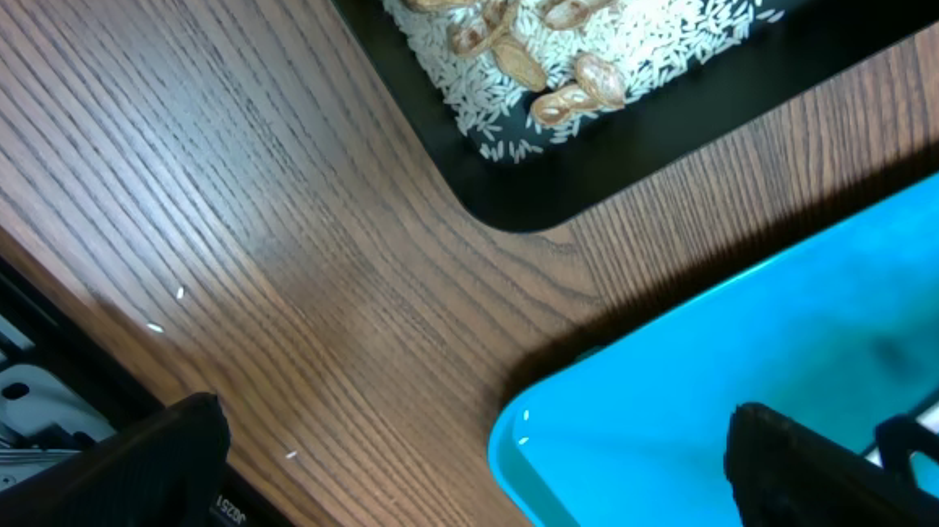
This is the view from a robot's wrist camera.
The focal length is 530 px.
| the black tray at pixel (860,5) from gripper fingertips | 18.4 cm |
